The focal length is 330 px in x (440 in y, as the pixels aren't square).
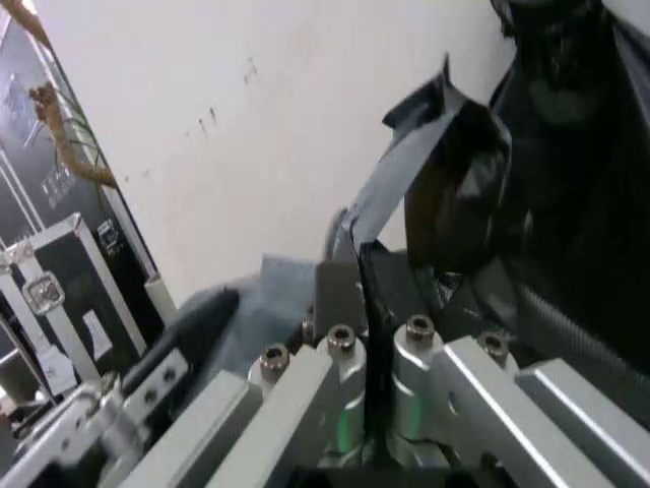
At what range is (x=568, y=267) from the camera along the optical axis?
0.319 meters

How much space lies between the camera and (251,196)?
1.765 ft

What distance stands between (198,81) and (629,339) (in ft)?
1.934

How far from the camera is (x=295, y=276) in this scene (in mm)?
180

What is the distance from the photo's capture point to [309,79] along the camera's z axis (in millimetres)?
422

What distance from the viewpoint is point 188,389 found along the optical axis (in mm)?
165

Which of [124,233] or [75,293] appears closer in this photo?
[75,293]

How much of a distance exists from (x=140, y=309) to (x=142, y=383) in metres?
1.265

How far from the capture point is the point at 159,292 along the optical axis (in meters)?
1.100

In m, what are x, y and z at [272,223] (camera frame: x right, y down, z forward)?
(-0.081, -0.029, 0.535)

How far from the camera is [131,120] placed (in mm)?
616

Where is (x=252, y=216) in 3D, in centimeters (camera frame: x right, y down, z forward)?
(-11.8, -3.8, 55.1)

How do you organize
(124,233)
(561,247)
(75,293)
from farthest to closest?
(124,233), (75,293), (561,247)

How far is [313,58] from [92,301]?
96.7 centimetres

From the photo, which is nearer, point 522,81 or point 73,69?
point 522,81

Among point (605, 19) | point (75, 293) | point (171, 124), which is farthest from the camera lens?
point (75, 293)

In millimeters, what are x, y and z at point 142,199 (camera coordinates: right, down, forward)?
(-377, -74, 686)

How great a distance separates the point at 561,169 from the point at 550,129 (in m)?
0.029

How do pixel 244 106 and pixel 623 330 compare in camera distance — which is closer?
pixel 623 330

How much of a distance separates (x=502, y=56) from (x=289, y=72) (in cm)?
24.7

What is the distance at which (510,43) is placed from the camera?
1.020 ft

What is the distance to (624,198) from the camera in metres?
0.276

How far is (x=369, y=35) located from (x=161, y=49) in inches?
13.76
